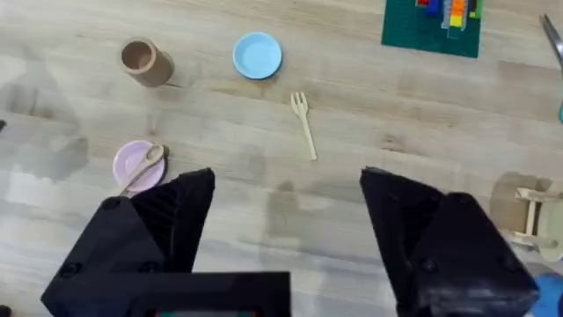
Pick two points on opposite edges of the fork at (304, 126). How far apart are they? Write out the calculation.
Physical span ≈ 11.1 cm
Endpoints: (296, 92), (313, 159)
Apparent span = √((313 - 296)² + (159 - 92)²) = 69 px
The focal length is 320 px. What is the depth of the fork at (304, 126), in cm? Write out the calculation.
Distance = focal length × physical span / apparent span = 320 × 11.1 / 69 = 51.5 cm
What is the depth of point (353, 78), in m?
0.53
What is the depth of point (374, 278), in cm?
48.7
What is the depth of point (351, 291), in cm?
48.5
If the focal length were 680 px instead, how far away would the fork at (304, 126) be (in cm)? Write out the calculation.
Distance = focal length × physical span / apparent span = 680 × 11.1 / 69 = 109.4 cm
